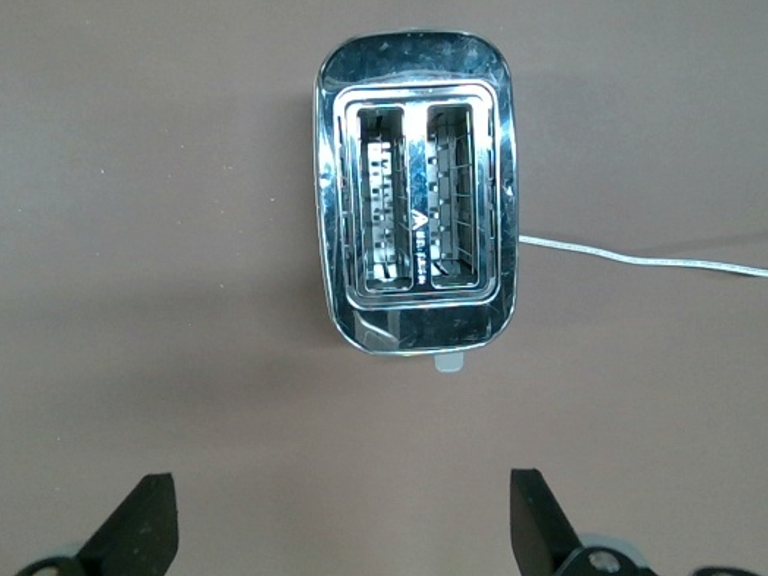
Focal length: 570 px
> How far is the toaster at (x=415, y=229) in front of your fingers, counting only the direction they point? Use centimetres. Don't use digits.
twenty-eight centimetres
> Robot, how far up or down in your own frame do you need to shift to line up with the toaster at (x=415, y=229)? Use centimetres. Don't use digits.
up: six centimetres
> How far left or right should I steer the arm to line up with the toaster at (x=415, y=229)? Use centimetres. Don't use digits.
right: four centimetres
